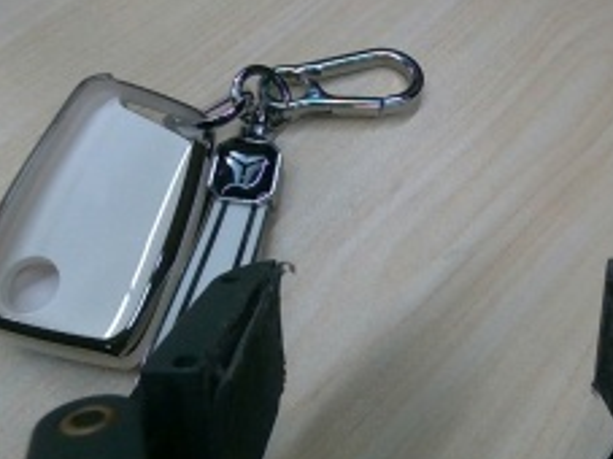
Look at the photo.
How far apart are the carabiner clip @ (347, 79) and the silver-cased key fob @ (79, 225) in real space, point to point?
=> 3.2 inches
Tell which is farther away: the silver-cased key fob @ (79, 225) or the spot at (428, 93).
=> The spot at (428, 93) is further.
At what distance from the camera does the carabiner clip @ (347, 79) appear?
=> It's about 6.7 inches away.
